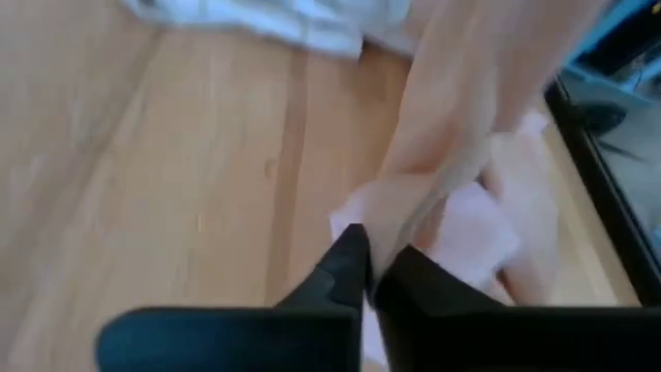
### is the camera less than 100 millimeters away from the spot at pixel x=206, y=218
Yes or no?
no

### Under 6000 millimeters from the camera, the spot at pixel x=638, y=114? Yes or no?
yes

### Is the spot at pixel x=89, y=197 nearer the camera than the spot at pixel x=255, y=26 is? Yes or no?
yes

